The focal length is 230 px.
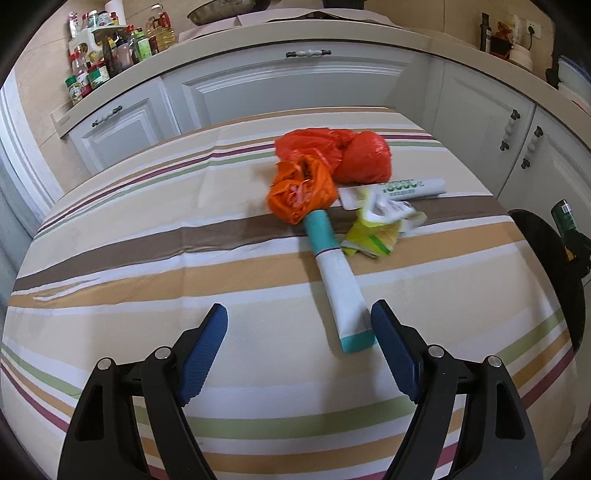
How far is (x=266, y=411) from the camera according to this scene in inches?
3.54

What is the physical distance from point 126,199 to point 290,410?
27.6cm

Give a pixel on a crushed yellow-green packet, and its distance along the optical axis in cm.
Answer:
(373,236), 13.5 cm

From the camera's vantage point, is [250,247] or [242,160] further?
[242,160]

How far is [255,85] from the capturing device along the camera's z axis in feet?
1.589

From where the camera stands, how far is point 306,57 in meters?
0.440

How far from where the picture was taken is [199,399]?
93 millimetres

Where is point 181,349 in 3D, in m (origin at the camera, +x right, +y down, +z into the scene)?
(-0.046, 0.040, 0.074)

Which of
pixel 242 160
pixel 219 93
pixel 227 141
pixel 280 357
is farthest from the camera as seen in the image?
pixel 219 93

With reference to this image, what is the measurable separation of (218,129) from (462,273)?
351mm

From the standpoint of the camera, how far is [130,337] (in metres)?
0.113

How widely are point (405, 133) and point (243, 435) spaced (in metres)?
0.345

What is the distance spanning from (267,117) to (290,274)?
0.905 ft

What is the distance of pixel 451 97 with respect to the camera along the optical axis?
45.3 cm

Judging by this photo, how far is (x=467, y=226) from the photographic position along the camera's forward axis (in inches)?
5.85

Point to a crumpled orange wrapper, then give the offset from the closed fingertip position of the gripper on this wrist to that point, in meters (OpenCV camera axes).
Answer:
(301,191), offset (0.002, -0.070, 0.010)

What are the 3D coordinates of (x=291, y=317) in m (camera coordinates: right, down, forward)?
(-0.004, 0.038, 0.121)

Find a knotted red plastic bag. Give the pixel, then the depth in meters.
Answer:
[348,157], 0.164 meters

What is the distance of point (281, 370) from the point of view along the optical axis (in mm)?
103

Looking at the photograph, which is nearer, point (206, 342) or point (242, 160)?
point (206, 342)
